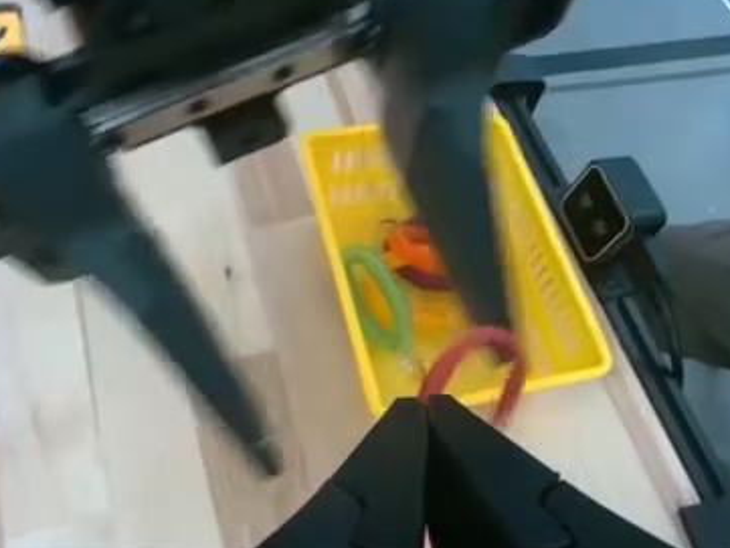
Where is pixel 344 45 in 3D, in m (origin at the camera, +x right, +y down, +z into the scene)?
(-0.005, -0.052, 0.152)

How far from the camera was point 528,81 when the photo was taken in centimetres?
45.1

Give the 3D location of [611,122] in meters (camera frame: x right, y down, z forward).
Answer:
(0.623, -0.381, 1.667)

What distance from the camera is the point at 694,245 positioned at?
0.74 meters

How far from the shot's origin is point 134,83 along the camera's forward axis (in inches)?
5.55

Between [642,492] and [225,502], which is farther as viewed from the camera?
[642,492]

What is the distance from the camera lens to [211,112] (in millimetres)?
151

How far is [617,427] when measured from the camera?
13.33 inches

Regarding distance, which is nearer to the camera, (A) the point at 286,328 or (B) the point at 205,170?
(A) the point at 286,328

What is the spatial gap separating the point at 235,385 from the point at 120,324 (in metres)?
0.23

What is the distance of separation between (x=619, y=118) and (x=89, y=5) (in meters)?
1.74

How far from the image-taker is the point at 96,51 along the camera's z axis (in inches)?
5.17

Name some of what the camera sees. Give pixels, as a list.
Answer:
- green band (383, 292)
- orange band (415, 251)

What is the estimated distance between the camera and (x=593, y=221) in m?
0.37

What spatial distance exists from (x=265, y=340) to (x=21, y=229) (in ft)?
0.72

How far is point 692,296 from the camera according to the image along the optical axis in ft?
2.42

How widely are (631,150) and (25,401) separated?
1601 mm

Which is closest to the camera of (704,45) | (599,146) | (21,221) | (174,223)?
(21,221)
